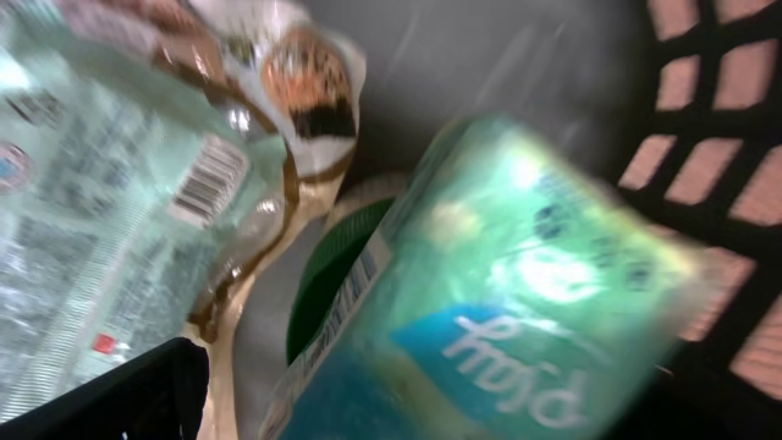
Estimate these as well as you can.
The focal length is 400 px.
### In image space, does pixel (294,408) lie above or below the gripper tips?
Below.

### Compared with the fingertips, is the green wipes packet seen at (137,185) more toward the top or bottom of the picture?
Top.

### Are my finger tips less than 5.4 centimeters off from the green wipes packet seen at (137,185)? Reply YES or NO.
NO.

